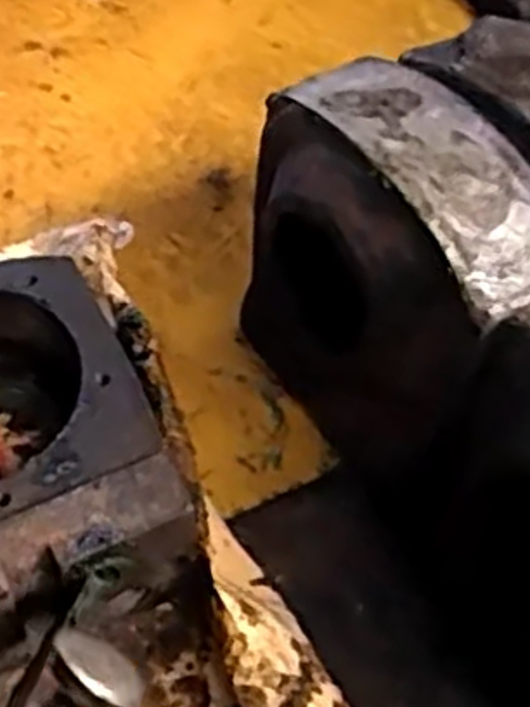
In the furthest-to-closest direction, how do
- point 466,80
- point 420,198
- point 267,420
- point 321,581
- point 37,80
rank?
point 37,80, point 267,420, point 321,581, point 466,80, point 420,198

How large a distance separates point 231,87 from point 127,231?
153 mm

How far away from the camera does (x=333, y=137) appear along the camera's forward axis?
0.453 meters

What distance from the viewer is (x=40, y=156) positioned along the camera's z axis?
27.23 inches

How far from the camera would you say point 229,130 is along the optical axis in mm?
705

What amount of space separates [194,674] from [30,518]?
11.3cm

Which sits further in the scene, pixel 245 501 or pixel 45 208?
pixel 45 208

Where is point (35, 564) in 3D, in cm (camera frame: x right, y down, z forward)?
(-9.4, 8.7, 43.2)

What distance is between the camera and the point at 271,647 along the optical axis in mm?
454

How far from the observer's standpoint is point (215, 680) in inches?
19.00

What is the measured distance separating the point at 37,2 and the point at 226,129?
196mm

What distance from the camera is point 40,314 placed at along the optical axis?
1.694ft

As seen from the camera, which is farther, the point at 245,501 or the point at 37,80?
the point at 37,80

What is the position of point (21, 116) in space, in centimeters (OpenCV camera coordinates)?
(-16.6, -16.1, 71.1)

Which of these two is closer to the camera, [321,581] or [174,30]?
[321,581]

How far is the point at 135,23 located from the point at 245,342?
0.971 feet

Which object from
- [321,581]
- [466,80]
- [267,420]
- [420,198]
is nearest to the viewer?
[420,198]

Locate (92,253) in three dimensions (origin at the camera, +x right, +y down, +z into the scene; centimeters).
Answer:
(-9.5, -5.5, 57.7)

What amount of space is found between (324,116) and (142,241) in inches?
8.45

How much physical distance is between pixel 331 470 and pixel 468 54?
21.5 cm

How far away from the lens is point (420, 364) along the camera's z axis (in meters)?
0.448

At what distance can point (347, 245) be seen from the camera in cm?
45.0

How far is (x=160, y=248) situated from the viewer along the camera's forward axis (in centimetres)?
64.4
